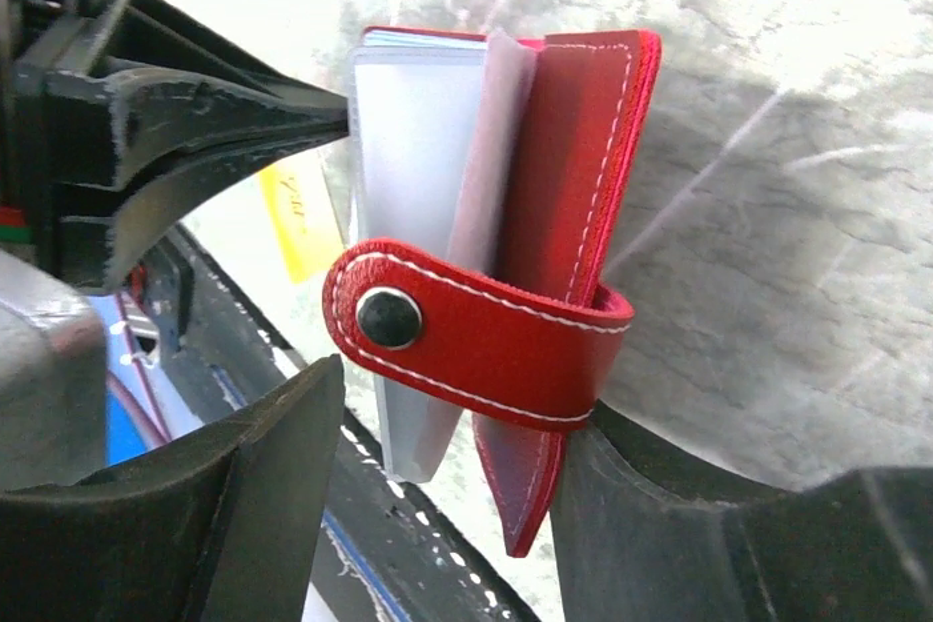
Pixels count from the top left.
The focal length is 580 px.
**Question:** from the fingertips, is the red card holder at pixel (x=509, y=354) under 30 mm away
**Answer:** no

